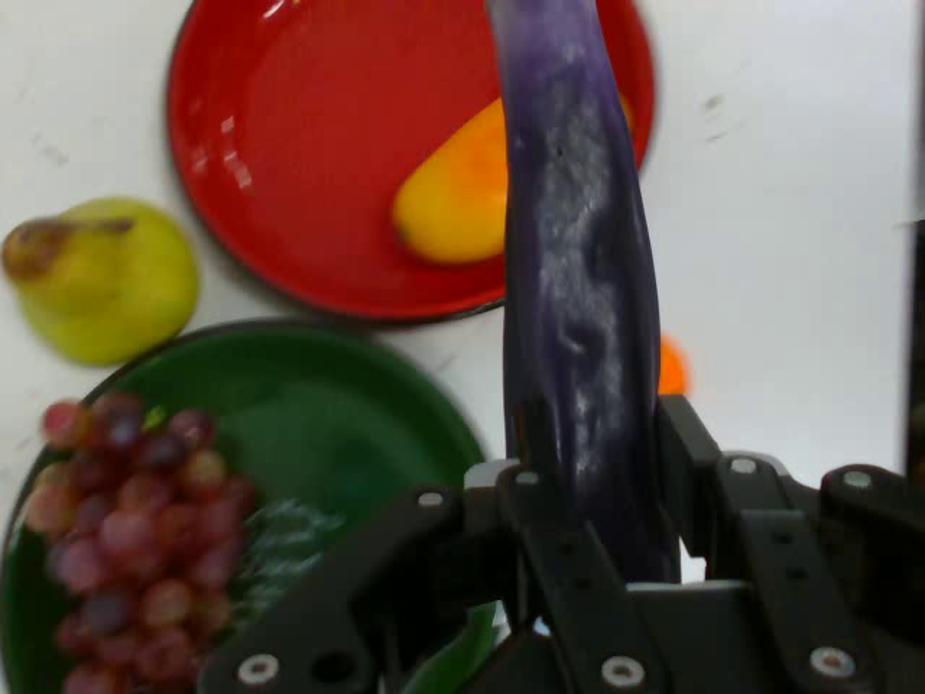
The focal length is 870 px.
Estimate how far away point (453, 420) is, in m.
0.398
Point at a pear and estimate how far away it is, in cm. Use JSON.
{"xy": [101, 278], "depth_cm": 36.2}
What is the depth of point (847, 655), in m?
0.093
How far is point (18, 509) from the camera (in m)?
0.388
